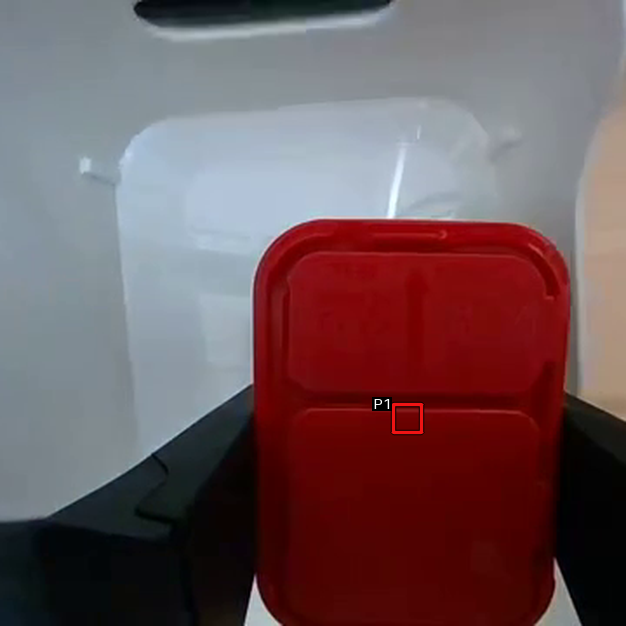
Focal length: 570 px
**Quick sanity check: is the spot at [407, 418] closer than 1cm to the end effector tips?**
no

